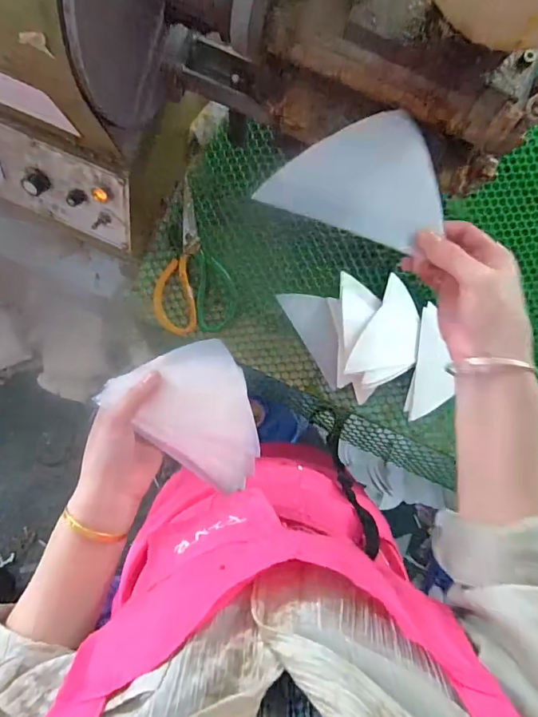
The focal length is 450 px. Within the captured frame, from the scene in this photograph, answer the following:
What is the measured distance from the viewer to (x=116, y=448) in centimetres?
35.7

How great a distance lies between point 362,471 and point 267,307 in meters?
0.907

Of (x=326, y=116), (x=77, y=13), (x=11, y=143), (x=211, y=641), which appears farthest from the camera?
(x=11, y=143)

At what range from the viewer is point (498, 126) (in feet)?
1.039

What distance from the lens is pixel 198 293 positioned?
0.583 m

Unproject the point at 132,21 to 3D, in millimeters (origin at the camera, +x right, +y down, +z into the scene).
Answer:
(-99, -244, 326)

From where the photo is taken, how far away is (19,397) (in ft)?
4.651

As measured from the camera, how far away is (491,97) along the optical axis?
0.303 meters

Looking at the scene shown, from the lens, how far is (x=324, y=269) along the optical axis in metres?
0.588

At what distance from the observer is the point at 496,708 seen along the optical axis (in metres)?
0.226

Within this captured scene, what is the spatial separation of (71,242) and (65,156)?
0.508 ft

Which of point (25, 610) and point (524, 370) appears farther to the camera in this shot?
point (25, 610)

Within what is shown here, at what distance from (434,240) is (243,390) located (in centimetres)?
19.8

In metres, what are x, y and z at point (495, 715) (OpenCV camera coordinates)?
(0.112, 0.176, 0.222)

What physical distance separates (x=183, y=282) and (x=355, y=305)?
0.223m

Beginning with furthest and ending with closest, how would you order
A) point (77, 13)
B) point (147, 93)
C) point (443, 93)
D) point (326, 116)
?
point (147, 93)
point (326, 116)
point (443, 93)
point (77, 13)

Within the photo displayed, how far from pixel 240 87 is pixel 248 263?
0.665ft

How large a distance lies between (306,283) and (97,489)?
14.31 inches

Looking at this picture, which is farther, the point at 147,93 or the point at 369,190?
the point at 147,93

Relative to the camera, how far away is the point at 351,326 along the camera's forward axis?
56.8 cm

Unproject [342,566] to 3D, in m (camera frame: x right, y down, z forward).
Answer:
(0.043, 0.122, 0.264)

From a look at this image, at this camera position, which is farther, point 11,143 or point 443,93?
point 11,143

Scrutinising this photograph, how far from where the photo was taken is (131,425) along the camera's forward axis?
369mm
